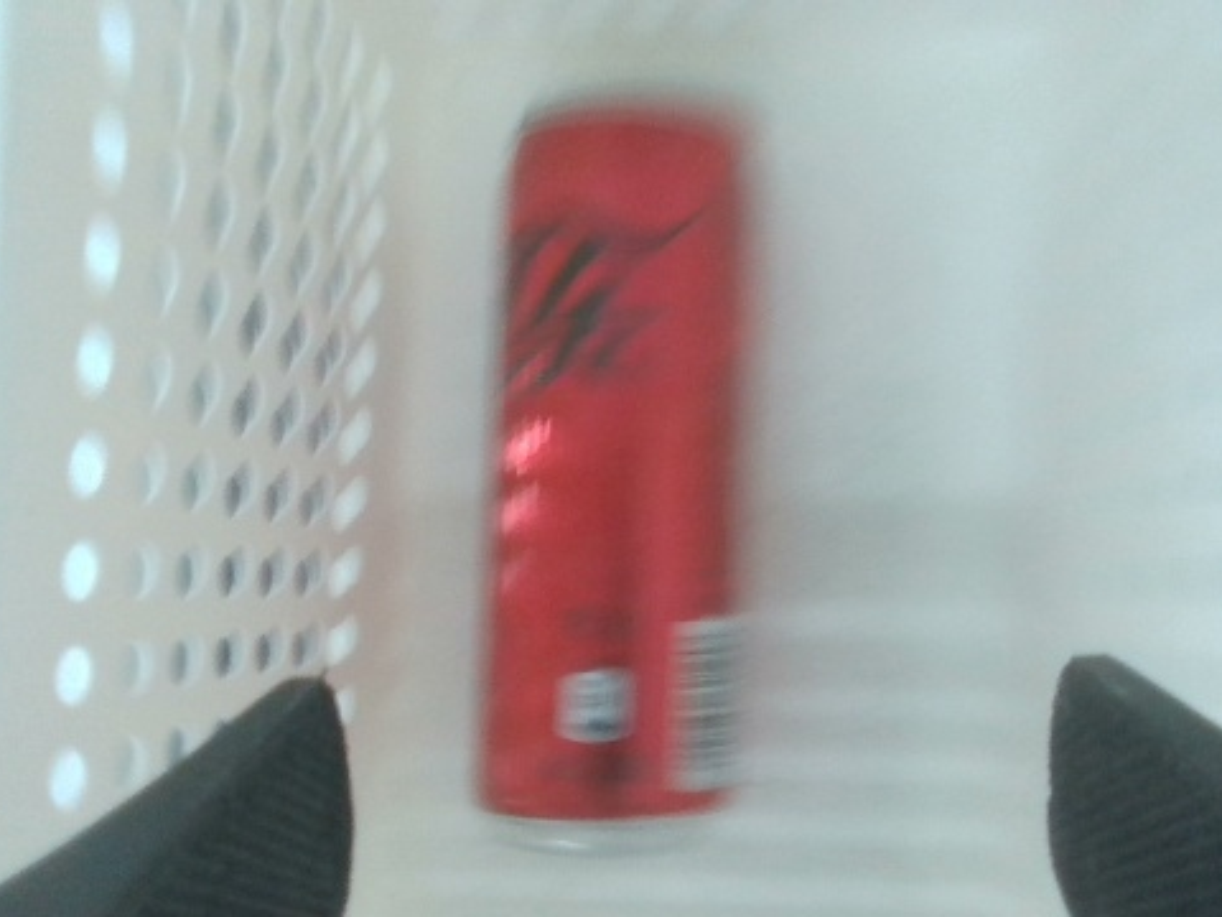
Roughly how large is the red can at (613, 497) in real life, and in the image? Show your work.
Real span ≈ 12.7 cm
Edge pixels: (601, 819), (629, 108)
Span in pixels = √((629 − 601)² + (819 − 108)²) = 712 px
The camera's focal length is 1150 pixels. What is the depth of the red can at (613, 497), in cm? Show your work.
Depth = focal length × real span / span in pixels = 1150 × 12.7 / 712 = 20.5 cm
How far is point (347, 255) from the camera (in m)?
0.26
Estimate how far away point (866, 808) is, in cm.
25.8
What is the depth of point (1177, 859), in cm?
9.1
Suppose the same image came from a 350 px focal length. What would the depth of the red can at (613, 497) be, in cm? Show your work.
Depth = focal length × real span / span in pixels = 350 × 12.7 / 712 = 6.2 cm
